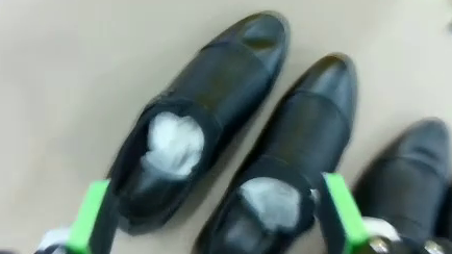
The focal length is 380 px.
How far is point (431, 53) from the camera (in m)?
0.42
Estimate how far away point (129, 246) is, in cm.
36.4
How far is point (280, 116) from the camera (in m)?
0.35
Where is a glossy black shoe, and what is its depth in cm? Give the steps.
Pixel: (222, 86)
Edges: (163, 92), (227, 143)
Size in pixels = sqrt((227 - 163)^2 + (143 - 92)^2) = 82 px
Physical size: about 7.2 cm
Distance = focal length * physical size / size in pixels = 380 * 7.2 / 82 = 33.4 cm
